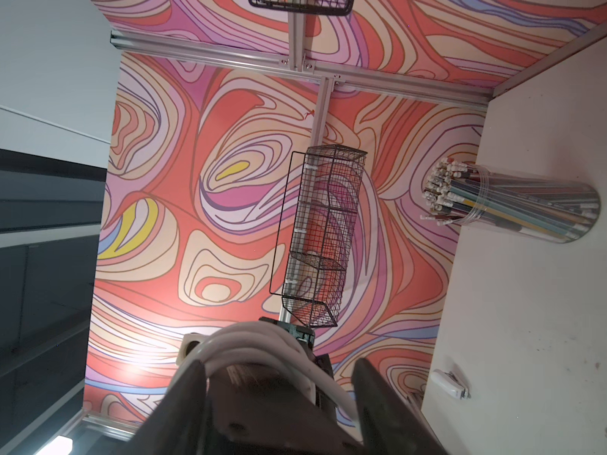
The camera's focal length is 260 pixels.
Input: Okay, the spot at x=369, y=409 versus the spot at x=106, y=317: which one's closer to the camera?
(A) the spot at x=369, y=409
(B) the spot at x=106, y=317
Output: A
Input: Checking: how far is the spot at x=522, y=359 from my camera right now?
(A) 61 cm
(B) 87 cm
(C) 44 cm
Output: C
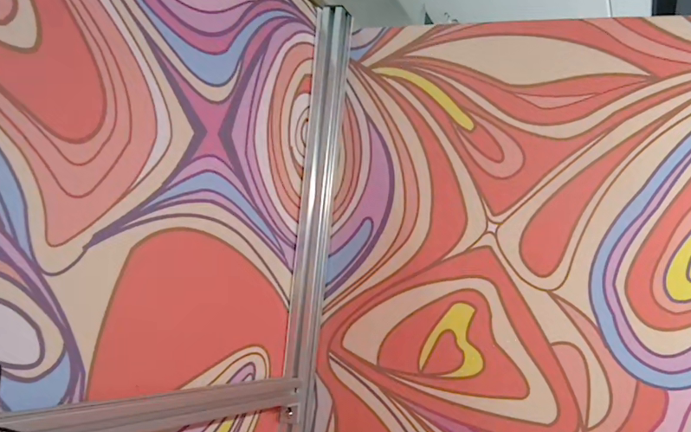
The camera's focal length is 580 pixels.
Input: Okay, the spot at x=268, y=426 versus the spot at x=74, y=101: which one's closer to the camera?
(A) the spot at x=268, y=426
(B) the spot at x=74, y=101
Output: B
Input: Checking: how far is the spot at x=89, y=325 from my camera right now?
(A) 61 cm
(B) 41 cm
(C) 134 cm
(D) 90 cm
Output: A
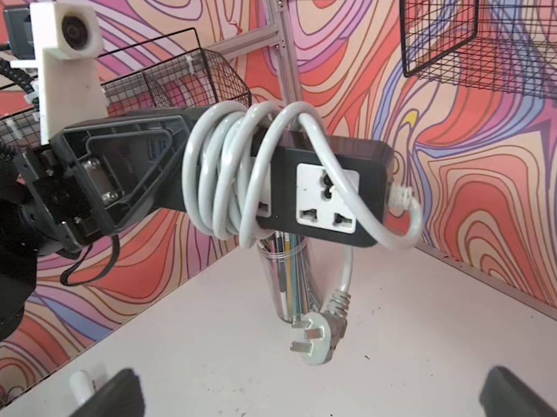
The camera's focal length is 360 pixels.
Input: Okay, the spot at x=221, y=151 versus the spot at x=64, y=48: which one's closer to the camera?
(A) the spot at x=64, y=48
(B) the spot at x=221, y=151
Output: B
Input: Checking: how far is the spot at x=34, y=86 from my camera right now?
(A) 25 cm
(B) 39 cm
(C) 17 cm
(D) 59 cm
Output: A
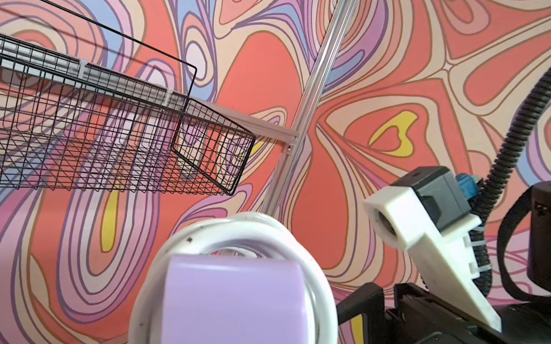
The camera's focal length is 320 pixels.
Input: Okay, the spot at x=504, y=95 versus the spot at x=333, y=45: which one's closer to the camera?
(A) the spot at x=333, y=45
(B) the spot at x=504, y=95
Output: B
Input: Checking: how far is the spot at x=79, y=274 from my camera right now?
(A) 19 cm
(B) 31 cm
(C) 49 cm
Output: C
